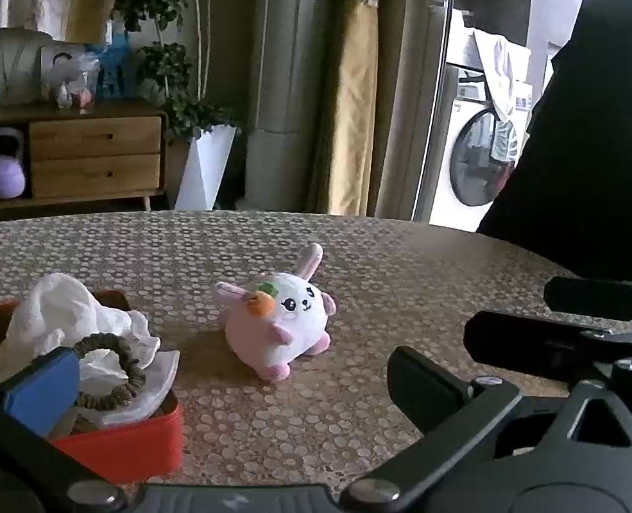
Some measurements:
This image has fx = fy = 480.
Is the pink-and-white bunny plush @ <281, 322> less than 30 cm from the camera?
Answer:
no
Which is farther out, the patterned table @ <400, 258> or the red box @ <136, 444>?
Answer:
the patterned table
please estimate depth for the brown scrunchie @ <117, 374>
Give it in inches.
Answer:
12.0 in
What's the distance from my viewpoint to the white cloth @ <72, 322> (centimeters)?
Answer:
30.6 cm
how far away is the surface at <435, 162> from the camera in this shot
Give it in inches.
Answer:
77.3 in
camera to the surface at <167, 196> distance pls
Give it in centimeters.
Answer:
194.3 cm
